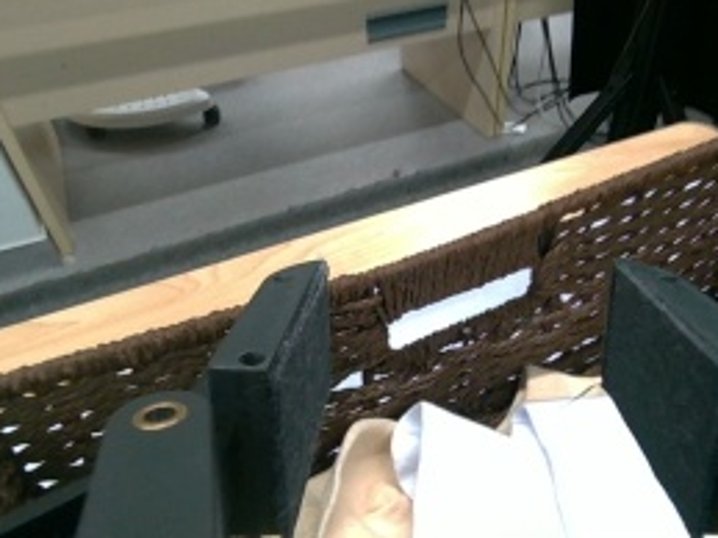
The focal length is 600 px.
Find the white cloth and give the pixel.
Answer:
(525, 522)

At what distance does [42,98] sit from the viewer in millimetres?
1259

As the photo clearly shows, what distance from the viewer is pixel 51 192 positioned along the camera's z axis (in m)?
1.425

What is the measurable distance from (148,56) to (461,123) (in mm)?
933

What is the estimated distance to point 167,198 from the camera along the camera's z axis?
1621mm

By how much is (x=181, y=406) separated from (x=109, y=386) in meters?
0.159

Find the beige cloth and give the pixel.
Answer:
[364, 528]

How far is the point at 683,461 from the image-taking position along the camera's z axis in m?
0.076

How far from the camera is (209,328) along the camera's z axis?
0.217 m

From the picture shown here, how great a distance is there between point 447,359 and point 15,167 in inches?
50.52

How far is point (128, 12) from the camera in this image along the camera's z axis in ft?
4.023

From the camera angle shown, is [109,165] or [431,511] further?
[109,165]

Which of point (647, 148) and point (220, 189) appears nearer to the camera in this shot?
point (647, 148)

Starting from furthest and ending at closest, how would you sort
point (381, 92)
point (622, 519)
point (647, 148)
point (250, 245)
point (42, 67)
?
point (381, 92), point (250, 245), point (42, 67), point (647, 148), point (622, 519)

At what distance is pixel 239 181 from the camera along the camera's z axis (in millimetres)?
1654

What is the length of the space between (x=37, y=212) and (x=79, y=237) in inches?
6.01

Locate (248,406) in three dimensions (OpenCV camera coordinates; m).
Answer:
(-0.013, 0.016, 0.073)

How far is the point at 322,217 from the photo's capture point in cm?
150.4

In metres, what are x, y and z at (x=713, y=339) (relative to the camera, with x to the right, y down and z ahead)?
(0.045, 0.009, 0.073)
